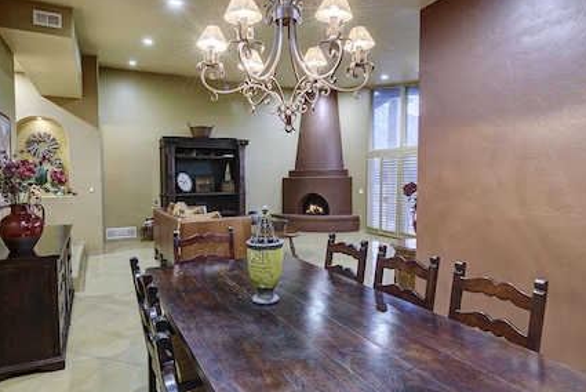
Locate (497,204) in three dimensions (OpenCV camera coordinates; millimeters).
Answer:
(1664, 80, 3377)

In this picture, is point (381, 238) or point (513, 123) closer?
point (513, 123)

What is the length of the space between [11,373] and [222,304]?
1.93 metres

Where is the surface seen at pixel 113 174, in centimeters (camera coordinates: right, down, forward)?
(-362, -42, 818)

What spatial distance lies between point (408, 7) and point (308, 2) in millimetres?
1038

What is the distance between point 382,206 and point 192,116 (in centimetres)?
473

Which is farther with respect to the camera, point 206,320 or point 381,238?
point 381,238

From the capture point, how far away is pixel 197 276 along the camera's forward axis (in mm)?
2548

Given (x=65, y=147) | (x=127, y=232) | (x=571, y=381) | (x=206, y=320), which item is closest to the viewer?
(x=571, y=381)

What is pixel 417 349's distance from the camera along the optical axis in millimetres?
1499

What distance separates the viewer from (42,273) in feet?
9.38

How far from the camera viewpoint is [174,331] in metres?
2.01

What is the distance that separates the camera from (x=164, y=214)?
19.1 feet

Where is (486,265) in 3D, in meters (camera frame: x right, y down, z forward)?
(1.63, 0.60, 3.48)

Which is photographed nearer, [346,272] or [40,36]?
[346,272]

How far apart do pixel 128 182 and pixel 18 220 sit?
18.3ft

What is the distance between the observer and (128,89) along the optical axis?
817 cm

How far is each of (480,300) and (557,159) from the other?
50.9 inches

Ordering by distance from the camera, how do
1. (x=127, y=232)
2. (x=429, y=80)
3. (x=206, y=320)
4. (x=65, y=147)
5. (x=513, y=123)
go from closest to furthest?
1. (x=206, y=320)
2. (x=513, y=123)
3. (x=429, y=80)
4. (x=65, y=147)
5. (x=127, y=232)

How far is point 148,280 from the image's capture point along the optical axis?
6.18ft

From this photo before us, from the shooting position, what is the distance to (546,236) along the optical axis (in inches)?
119

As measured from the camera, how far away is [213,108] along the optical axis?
9.05m

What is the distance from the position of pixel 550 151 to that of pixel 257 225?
2.27m
